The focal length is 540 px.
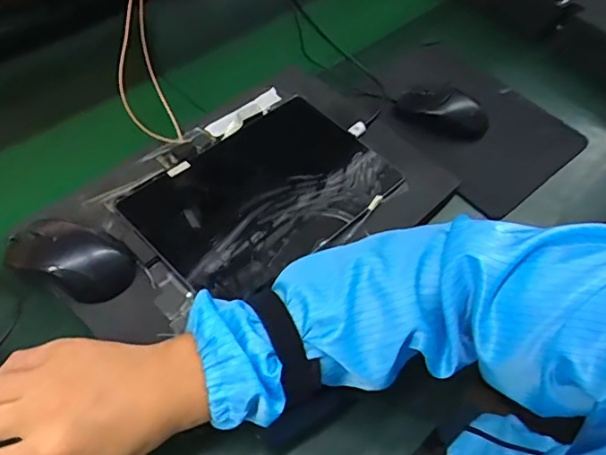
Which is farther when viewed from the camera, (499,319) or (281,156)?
(281,156)

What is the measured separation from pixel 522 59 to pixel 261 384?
2.118 ft

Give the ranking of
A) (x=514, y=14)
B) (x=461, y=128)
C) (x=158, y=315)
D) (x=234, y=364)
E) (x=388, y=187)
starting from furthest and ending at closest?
(x=514, y=14), (x=461, y=128), (x=388, y=187), (x=158, y=315), (x=234, y=364)

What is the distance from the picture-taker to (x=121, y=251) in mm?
486

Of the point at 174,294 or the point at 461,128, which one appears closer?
the point at 174,294

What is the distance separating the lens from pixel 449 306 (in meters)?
0.386

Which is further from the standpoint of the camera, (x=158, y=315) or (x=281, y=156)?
(x=281, y=156)

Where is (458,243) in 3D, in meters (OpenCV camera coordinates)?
(0.110, 0.011, 0.384)

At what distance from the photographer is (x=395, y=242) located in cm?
41.5

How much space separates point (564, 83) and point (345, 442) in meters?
0.582

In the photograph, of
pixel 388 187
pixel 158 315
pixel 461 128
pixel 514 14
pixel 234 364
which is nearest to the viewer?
pixel 234 364

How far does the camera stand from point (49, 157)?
685 mm

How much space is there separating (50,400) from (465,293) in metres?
0.278

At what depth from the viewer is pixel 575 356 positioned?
12.91 inches

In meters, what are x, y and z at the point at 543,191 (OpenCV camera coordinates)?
(0.275, -0.041, 0.620)

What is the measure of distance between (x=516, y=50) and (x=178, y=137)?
51.0cm

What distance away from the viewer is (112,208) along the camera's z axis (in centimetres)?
52.0

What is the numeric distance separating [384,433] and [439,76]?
442mm

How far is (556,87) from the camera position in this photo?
74.7cm

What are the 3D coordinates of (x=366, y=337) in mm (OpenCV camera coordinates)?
(45, 77, 380)

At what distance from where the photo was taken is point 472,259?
365 millimetres

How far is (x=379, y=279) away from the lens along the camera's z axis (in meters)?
0.387

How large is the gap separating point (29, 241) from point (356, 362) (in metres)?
0.296
